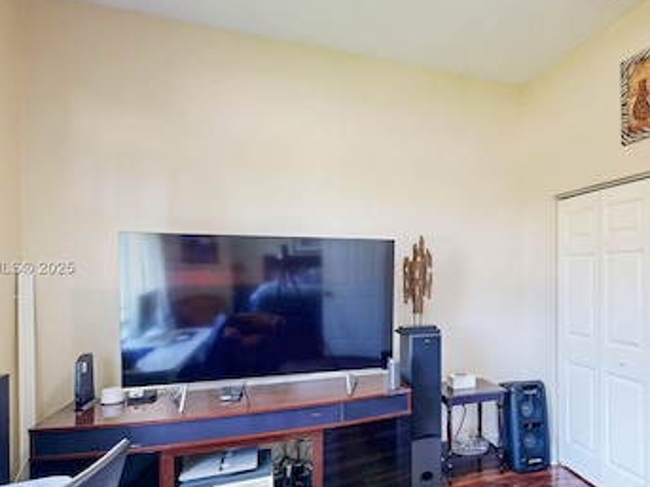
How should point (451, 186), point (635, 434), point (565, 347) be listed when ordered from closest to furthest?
1. point (635, 434)
2. point (565, 347)
3. point (451, 186)

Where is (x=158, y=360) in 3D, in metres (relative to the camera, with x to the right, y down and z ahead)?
(-0.78, 0.60, 2.45)

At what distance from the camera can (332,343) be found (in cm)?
256

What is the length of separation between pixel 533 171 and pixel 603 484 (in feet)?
7.20

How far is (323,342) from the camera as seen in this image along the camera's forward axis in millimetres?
2554

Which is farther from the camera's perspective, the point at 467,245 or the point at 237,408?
the point at 467,245

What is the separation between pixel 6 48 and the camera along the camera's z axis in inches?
108

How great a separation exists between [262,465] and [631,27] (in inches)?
122

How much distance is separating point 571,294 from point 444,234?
100cm

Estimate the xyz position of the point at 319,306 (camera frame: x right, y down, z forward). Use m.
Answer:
(0.00, 0.36, 2.55)

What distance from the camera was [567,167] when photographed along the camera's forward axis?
2642mm

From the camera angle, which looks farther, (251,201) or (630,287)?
(251,201)

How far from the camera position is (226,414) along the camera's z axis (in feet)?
7.25

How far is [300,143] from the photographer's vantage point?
2.99 meters

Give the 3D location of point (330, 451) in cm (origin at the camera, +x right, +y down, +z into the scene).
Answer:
(5, 109, 227)

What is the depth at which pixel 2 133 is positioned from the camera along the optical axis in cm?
268

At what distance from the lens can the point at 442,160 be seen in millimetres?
3137

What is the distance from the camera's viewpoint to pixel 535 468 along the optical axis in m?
2.63

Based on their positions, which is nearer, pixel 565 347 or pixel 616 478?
pixel 616 478

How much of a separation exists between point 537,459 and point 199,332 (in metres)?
2.28

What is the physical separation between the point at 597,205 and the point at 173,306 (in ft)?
8.15

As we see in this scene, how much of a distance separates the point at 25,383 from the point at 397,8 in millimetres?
2759

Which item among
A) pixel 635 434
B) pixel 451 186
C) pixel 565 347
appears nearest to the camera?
pixel 635 434
